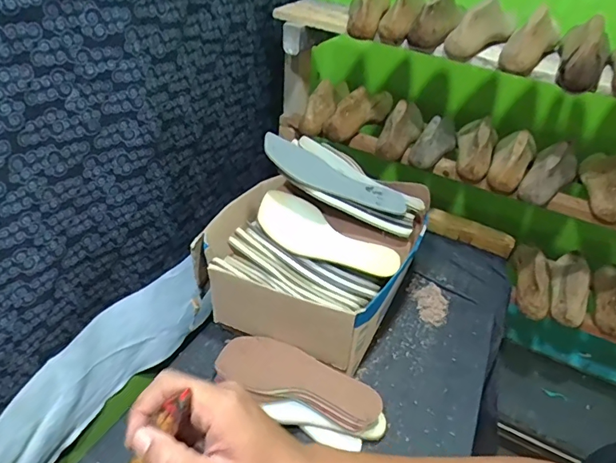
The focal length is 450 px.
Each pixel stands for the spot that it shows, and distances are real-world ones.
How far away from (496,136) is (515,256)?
0.273 meters

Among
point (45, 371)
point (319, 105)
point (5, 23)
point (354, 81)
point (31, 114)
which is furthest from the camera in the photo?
point (354, 81)

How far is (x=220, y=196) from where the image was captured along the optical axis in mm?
1027

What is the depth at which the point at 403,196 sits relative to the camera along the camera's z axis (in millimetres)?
780

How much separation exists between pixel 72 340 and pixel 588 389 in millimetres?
1091

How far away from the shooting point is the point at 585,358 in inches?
43.79

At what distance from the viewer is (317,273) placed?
29.11 inches

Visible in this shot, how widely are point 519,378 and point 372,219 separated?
58.7cm

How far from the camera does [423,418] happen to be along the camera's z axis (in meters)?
0.691

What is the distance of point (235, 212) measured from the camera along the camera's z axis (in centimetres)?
79.7

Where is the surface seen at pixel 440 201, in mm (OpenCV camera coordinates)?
(371, -84, 1272)

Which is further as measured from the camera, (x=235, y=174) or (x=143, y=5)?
(x=235, y=174)

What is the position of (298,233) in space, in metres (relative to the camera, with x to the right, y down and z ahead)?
(-0.015, 0.003, 0.736)

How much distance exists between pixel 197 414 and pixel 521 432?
90.0cm

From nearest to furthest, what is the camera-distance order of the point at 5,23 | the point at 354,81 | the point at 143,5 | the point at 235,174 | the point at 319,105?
the point at 5,23 → the point at 143,5 → the point at 319,105 → the point at 235,174 → the point at 354,81

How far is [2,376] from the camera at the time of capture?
67.2cm

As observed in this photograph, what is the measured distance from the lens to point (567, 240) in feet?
3.735

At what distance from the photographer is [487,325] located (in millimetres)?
853

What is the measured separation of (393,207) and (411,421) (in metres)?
0.331

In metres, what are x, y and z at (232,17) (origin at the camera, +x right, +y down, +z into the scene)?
(-0.143, -0.404, 0.859)

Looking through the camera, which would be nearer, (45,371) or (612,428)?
(45,371)

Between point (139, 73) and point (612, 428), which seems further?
point (612, 428)

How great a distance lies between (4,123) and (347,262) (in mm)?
507
